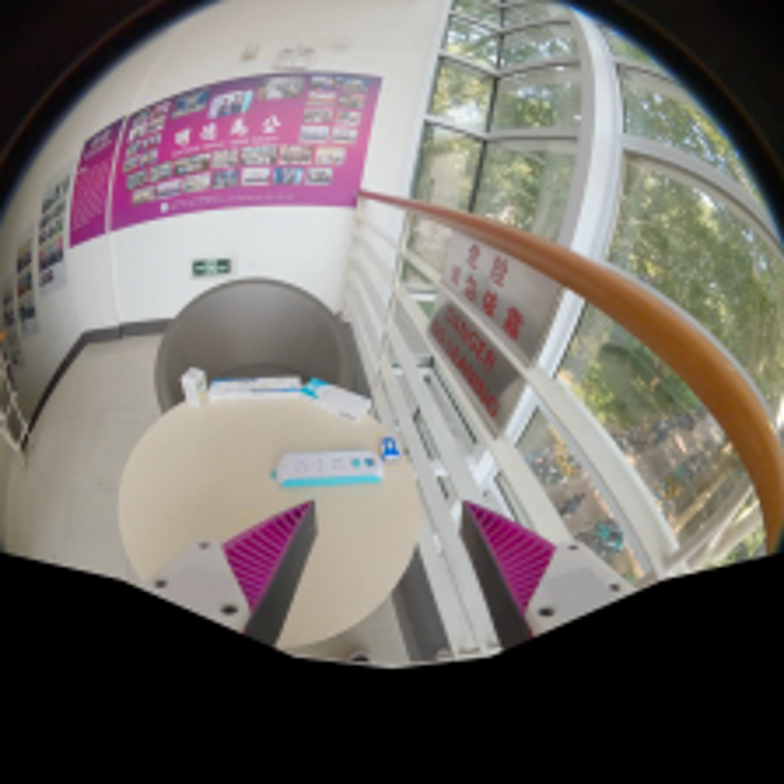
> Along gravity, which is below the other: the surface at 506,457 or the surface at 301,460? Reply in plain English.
The one that's lower is the surface at 301,460.
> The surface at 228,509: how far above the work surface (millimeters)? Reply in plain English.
Relative to the work surface, the height of the surface at 228,509 is 0 millimetres.
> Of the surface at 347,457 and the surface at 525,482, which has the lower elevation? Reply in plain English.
Of the surface at 347,457 and the surface at 525,482, the surface at 347,457 is lower.
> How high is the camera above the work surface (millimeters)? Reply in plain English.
The camera is 472 millimetres above the work surface.
